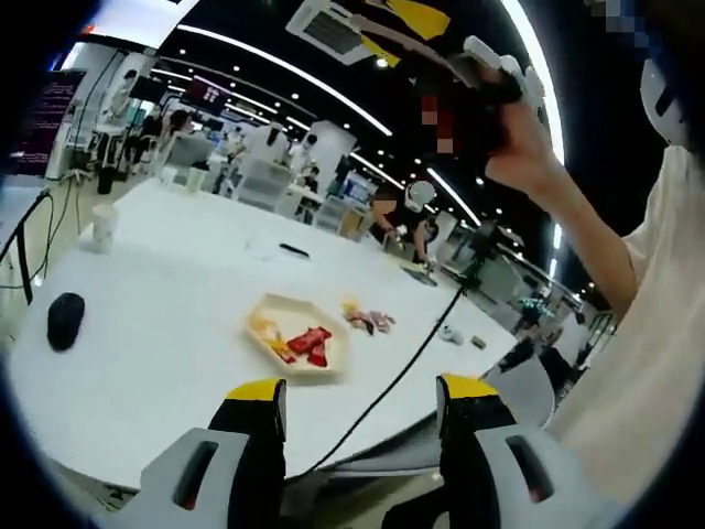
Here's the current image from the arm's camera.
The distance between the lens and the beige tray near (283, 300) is 0.5 m.
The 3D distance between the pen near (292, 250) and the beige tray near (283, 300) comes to 0.4 m.
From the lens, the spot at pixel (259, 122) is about 4.6 m away.
